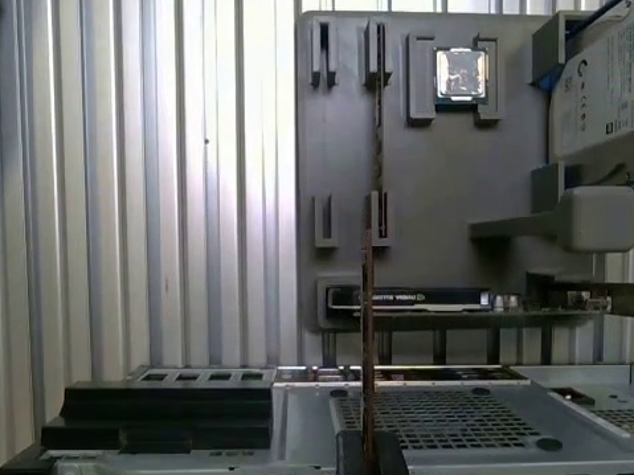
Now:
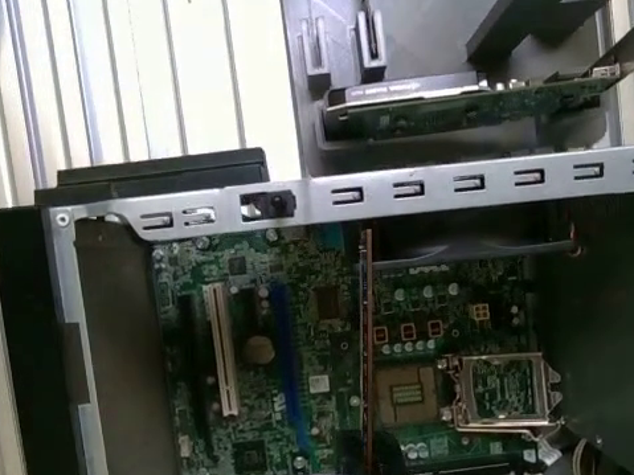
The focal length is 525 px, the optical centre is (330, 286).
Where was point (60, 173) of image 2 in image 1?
[66, 393]
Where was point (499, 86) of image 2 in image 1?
[498, 302]
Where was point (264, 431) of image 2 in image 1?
out of view
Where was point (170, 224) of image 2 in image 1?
out of view
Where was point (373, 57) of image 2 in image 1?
[382, 237]
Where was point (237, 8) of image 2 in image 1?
[254, 161]
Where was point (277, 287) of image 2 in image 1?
hidden
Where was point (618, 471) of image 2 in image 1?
out of view
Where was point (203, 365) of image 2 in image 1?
out of view
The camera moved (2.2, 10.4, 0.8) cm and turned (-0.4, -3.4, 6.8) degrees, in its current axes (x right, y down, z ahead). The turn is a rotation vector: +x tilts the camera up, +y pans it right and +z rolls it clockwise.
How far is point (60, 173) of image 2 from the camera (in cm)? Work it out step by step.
In image 1: (66, 393)
Lens distortion: small
With the camera's turn undone = (66, 393) rotated by (0.4, 3.4, -6.8) degrees = (118, 414)
Parallax in y = 414 − 173 = 241 px
Pixels from centre = 414 − 286 = 128 px
Depth = (focal length × move down − pixels from centre × move ahead) / parallax = (525 × 10.4 − 128 × 0.8) / 241 = (5460 − 102.4) / 241 = 5357.6 / 241 = 22.2 cm
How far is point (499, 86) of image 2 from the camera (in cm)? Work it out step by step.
In image 1: (498, 302)
Lens distortion: small
With the camera's turn undone = (498, 302) rotated by (0.4, 3.4, -6.8) degrees = (533, 276)
Parallax in y = 276 − 86 = 190 px
Pixels from centre = 276 − 286 = -10 px
Depth = (focal length × move down − pixels from centre × move ahead) / parallax = (525 × 10.4 − (-10) × 0.8) / 190 = (5460 − (-8)) / 190 = 5468 / 190 = 28.8 cm
